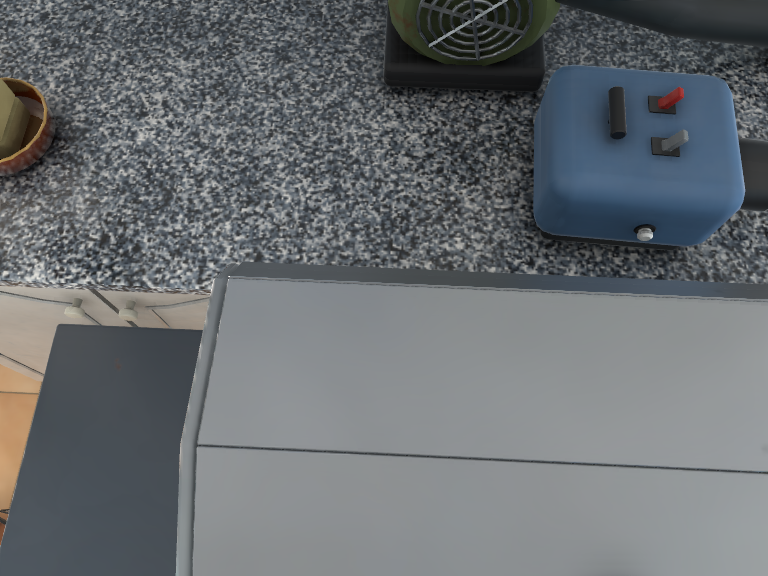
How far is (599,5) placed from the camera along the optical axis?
81.5cm

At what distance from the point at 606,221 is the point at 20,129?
0.826m

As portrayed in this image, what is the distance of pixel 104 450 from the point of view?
78.3cm

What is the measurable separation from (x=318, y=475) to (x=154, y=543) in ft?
1.324

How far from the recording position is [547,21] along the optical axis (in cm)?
83.4

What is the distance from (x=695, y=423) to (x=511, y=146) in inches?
21.50

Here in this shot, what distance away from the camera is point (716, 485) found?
45.0 cm

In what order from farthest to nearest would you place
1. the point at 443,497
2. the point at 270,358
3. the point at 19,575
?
the point at 19,575
the point at 270,358
the point at 443,497

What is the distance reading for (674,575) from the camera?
45.3cm

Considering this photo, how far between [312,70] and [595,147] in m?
0.466

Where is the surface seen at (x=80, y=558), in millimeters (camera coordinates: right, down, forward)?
(-361, 322, 737)

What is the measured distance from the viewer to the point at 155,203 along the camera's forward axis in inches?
34.50

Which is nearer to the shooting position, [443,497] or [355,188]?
[443,497]

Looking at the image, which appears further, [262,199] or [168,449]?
[262,199]

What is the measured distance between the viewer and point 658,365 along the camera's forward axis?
0.488 metres

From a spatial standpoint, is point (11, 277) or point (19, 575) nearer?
point (19, 575)

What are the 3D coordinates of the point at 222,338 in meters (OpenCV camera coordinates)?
(-0.129, 0.040, 0.496)

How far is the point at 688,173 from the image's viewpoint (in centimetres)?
71.0

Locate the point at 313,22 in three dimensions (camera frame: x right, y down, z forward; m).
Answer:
(-0.114, -0.429, 1.001)

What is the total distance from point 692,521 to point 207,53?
0.906 m

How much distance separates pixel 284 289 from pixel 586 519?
0.293 metres

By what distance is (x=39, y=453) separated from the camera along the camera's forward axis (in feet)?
2.565

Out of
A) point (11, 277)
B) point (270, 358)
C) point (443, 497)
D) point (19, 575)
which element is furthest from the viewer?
point (11, 277)
